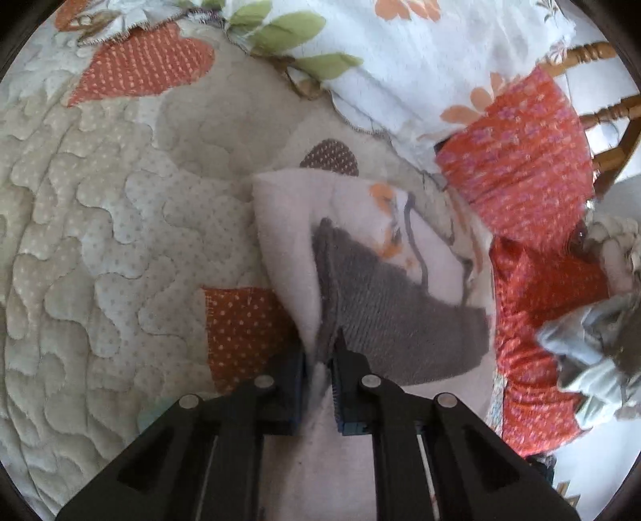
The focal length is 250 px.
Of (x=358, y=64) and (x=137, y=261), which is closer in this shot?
(x=137, y=261)

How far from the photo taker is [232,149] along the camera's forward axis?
0.433 feet

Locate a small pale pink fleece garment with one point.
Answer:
[289, 241]

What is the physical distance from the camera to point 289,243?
0.424 ft

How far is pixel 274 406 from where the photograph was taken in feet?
0.224

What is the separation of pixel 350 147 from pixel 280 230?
12.8cm

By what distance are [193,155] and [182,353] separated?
0.339ft

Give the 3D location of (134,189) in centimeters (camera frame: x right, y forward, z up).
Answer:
(-8.7, 8.9, 3.8)

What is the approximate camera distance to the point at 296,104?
17.0cm

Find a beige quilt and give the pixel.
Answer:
[100, 241]

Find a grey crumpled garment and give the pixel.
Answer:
(593, 345)

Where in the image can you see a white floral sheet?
(401,60)

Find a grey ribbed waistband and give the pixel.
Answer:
[393,321]

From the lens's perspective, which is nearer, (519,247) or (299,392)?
(299,392)

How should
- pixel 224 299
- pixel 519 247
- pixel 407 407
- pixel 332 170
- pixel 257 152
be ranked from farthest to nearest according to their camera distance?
1. pixel 519 247
2. pixel 332 170
3. pixel 257 152
4. pixel 224 299
5. pixel 407 407

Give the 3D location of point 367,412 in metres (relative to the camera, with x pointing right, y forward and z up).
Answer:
(0.016, 0.067, -0.046)

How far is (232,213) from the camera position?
12.6 centimetres

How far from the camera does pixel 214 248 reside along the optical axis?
0.118 meters

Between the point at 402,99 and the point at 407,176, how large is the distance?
0.325 ft

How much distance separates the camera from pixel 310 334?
0.349 feet

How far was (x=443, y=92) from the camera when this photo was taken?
177 mm

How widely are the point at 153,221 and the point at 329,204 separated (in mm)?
108

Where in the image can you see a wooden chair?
[613,116]
